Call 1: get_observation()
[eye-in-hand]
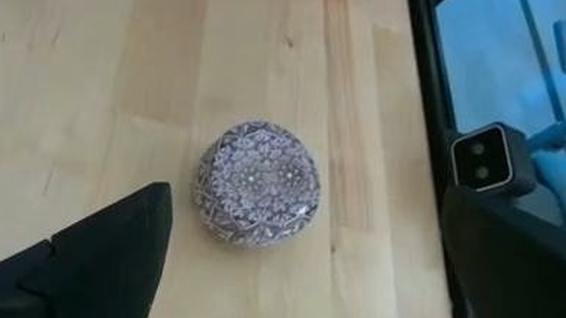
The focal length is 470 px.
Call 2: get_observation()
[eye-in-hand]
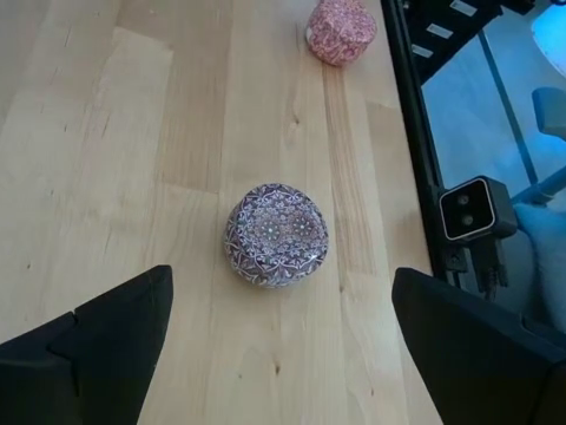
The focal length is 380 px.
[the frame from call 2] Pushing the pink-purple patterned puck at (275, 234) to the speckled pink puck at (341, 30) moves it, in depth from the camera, farther
